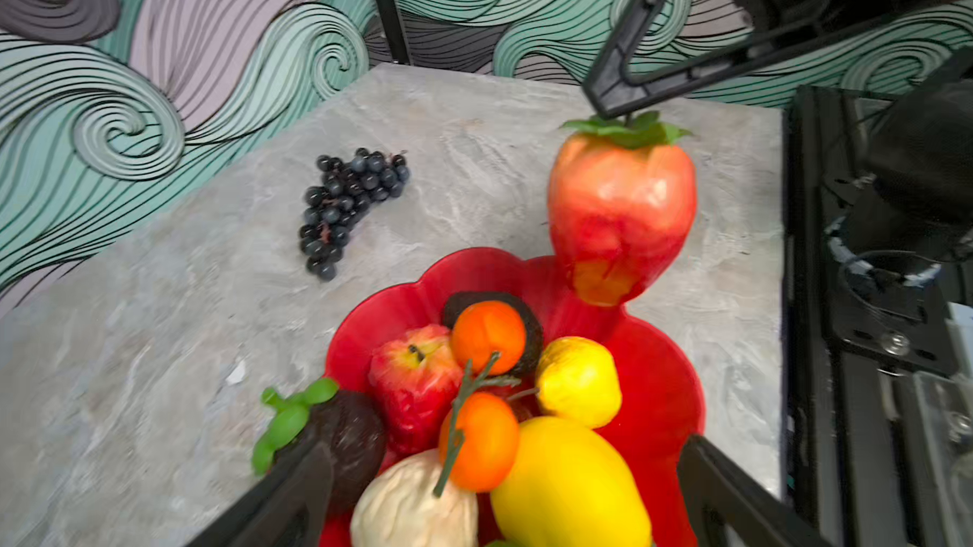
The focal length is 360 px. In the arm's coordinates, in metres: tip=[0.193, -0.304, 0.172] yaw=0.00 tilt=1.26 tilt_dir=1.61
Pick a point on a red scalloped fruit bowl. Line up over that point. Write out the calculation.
Red scalloped fruit bowl: at (660, 416)
Spot straight below the gripper: (528, 535)
Offset right in the picture ~ 0.081 m
Offset up in the picture ~ 0.055 m
Picture right, in the arm's axes = (cos(yaw), sin(yaw)) = (cos(0.00), sin(0.00)) = (1.000, 0.000)
Picture up, in the arm's axes = (-sin(yaw), cos(yaw)) = (0.000, 1.000)
Move = offset right * picture right + offset up * picture up = 0.081 * (1.000, 0.000) + 0.055 * (0.000, 1.000) = (0.081, 0.055) m
Goal = tip + move = (0.193, -0.304) + (0.081, 0.055) = (0.274, -0.249) m
Distance to move = sqrt(0.081**2 + 0.055**2) = 0.098 m
Lined up before moving (within 0.02 m)? 0.098 >= 0.02, so no
